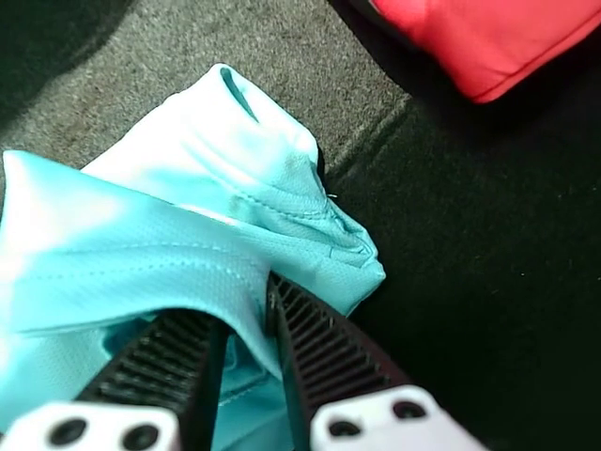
Q1. How far off is point (503, 230) from whoever took this picture? No need to be exact.
A1. 20 cm

Q2. Work out how far the table at pixel (469, 282) is from the camera's viewpoint. No need to be exact.
A2. 20 cm

Q3. Can you tell how far point (587, 362) is from the camera? No need to be exact.
A3. 19 cm

Q4. I wonder if point (498, 167) is further away from the camera than point (326, 375). Reply YES or NO.
A4. YES

Q5. What's the camera's distance to point (573, 363)? No need to be exact.
A5. 19 cm

Q6. depth of point (104, 52)
No need to be exact.
A6. 22 cm

Q7. How far off is point (570, 186) from whoever took this picture? No need to be exact.
A7. 19 cm

